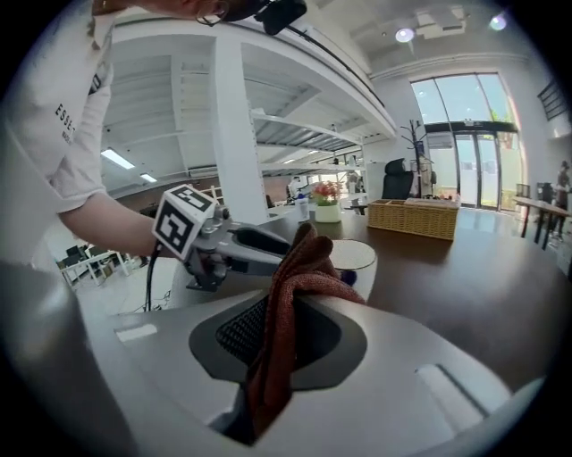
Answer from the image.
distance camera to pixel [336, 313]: 6.5 centimeters
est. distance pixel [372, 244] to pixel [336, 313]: 36.3 centimeters
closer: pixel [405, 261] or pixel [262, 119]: pixel [405, 261]
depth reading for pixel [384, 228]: 41.7 centimeters
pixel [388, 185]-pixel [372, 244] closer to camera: pixel [372, 244]
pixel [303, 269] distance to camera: 10.1 centimeters
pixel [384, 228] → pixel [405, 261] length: 21.0 centimeters
